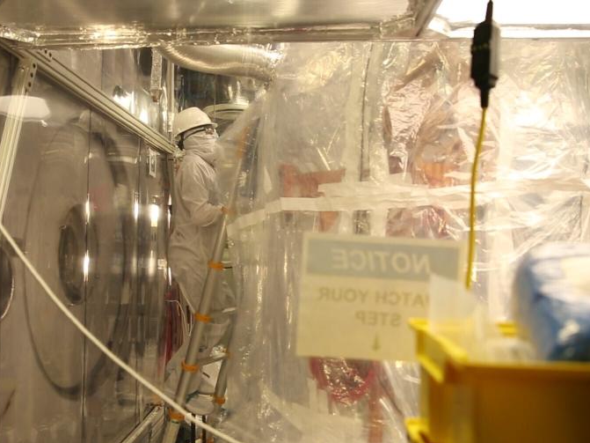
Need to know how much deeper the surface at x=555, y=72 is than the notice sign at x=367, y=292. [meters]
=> 0.80 meters.
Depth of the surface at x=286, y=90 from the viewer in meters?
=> 1.88 meters.
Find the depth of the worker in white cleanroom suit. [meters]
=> 2.62 meters.
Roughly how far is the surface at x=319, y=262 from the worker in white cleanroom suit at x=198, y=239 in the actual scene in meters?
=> 1.72 meters.
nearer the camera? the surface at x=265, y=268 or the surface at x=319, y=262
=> The surface at x=319, y=262.
